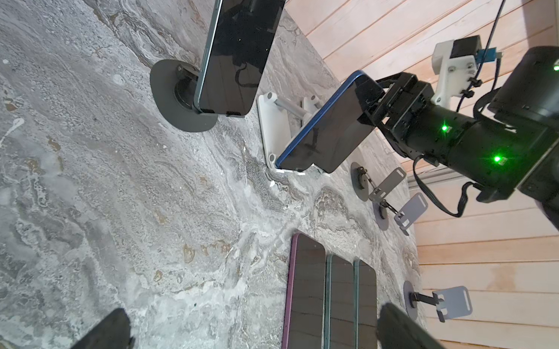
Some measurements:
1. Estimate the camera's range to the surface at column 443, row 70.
35.2 centimeters.
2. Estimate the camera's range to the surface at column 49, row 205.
16.3 centimeters.
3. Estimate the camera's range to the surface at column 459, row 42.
34.7 centimeters.
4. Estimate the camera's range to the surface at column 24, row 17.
17.8 centimeters.
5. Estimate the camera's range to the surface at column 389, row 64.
61.6 centimeters.
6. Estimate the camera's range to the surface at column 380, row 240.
60.0 centimeters.
